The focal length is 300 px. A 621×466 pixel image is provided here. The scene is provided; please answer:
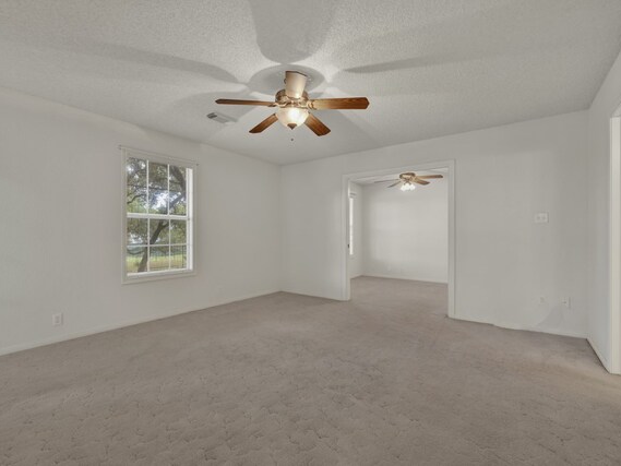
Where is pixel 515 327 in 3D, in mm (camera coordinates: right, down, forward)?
(2621, 1218, 4044)

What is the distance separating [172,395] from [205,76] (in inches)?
106

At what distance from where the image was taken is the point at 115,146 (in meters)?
3.78

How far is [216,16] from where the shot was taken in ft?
6.50

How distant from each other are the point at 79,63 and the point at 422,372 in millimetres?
3982

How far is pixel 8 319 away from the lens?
294 cm

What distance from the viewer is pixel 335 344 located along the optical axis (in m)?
3.39

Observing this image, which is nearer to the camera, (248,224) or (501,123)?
(501,123)

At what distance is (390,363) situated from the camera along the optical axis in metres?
2.89

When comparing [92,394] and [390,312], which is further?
[390,312]

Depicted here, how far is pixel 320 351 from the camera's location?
3.16 meters

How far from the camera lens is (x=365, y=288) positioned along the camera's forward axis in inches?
264

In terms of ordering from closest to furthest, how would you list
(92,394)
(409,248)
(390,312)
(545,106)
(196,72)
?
(92,394), (196,72), (545,106), (390,312), (409,248)

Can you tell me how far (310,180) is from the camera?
19.6ft

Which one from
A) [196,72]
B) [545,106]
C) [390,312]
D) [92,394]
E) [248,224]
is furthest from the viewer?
[248,224]

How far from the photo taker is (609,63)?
8.73 ft

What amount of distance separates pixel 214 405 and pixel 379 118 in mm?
3487

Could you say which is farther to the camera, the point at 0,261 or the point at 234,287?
the point at 234,287

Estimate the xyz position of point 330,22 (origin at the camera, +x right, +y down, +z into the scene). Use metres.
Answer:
(0.13, -1.42, 2.06)

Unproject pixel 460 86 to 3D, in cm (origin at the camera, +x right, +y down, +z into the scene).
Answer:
(145, -143, 304)

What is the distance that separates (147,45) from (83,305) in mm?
2968

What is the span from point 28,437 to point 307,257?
15.2ft

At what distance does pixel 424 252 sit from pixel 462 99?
4.99 metres
